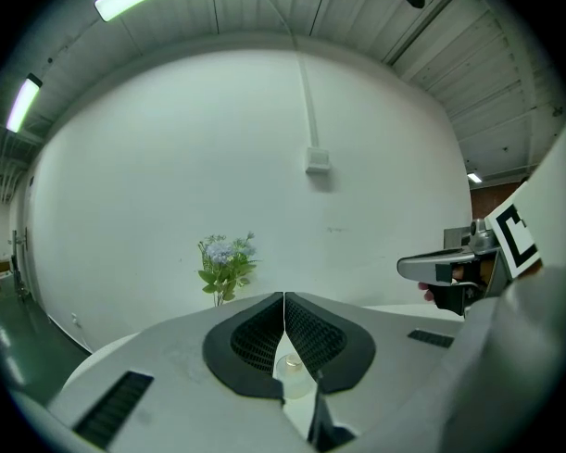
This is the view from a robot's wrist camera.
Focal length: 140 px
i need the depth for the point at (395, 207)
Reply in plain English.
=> Roughly 0.562 metres from the viewpoint.
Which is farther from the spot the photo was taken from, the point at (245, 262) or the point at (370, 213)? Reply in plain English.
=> It would be the point at (370, 213).
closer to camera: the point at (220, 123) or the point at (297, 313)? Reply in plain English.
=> The point at (297, 313) sits closer.
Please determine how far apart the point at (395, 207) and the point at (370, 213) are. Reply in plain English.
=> That's roughly 0.169 metres.
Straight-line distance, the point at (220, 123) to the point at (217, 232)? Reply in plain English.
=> Approximately 0.430 metres.
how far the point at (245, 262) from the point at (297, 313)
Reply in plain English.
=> About 0.275 metres, straight-line.
